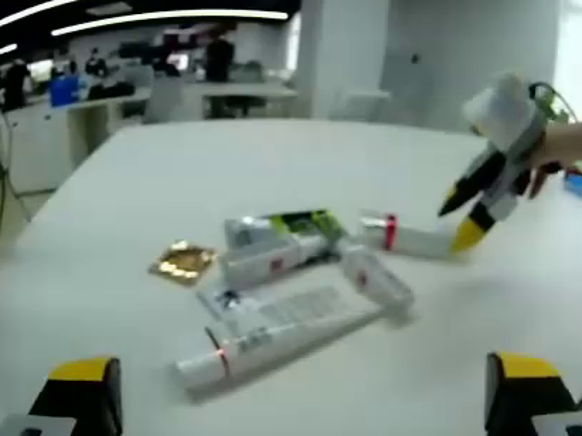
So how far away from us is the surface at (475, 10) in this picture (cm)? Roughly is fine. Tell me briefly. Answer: Around 207 centimeters.
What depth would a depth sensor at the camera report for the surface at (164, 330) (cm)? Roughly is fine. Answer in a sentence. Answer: I'd estimate 24 centimeters.
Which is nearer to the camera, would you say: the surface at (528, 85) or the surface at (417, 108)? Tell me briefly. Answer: The surface at (528, 85), by the look of it.
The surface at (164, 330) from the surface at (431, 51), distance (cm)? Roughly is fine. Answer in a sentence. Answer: They're about 359 centimeters apart.
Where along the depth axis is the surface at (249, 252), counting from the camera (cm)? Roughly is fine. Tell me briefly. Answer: Estimated at 30 centimeters.
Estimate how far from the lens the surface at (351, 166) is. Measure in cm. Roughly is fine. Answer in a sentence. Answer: I'd say 69 centimeters.
